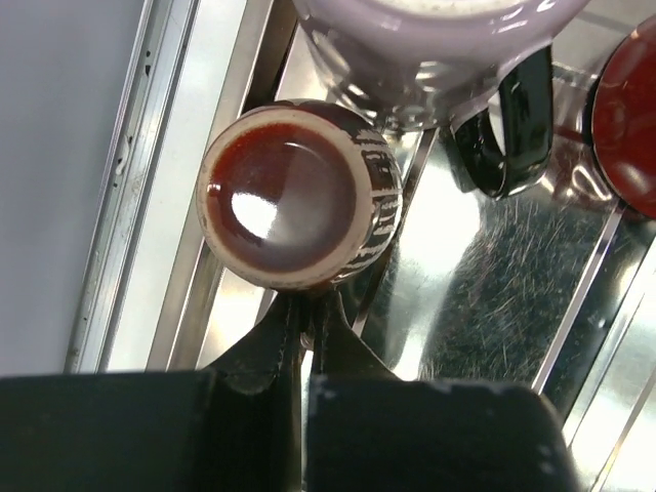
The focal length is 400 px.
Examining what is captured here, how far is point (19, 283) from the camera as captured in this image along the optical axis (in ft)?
0.646

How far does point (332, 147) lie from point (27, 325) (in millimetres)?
209

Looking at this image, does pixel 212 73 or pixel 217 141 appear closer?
pixel 217 141

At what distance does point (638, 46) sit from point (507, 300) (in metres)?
0.110

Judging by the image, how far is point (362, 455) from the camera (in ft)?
0.102

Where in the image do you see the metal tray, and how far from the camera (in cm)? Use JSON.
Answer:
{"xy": [492, 257], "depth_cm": 17.8}

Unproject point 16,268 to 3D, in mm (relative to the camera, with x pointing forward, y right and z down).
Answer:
(192, -147, 8)

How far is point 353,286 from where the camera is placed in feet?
0.610

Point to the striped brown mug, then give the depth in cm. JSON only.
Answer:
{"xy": [288, 205], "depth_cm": 9.7}

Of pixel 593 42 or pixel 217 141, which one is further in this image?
pixel 593 42

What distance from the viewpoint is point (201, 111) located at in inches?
7.29

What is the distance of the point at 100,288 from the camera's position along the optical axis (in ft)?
0.765

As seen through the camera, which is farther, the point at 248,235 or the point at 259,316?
the point at 259,316

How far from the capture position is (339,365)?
81mm

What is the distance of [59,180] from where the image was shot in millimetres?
197

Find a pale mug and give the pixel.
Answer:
[431, 42]

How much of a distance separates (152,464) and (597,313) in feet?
0.644

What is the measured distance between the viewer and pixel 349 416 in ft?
0.107

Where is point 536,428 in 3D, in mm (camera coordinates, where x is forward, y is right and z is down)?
(32, 17, 14)

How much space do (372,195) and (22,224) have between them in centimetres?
17.7
